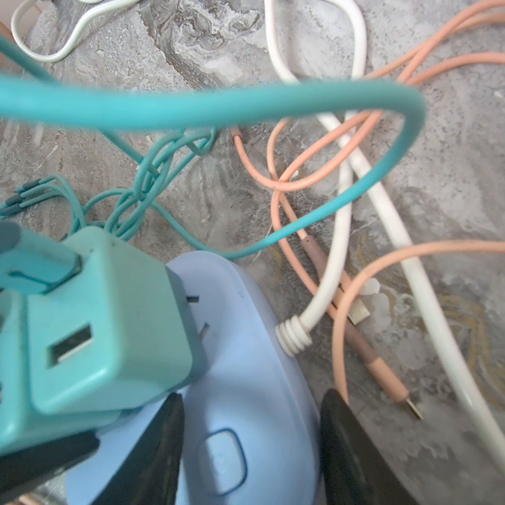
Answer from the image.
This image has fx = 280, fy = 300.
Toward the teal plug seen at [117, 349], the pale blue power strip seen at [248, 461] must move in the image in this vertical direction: up.
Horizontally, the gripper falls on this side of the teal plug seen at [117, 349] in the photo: right
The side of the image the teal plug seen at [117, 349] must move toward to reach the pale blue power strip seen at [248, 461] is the right.
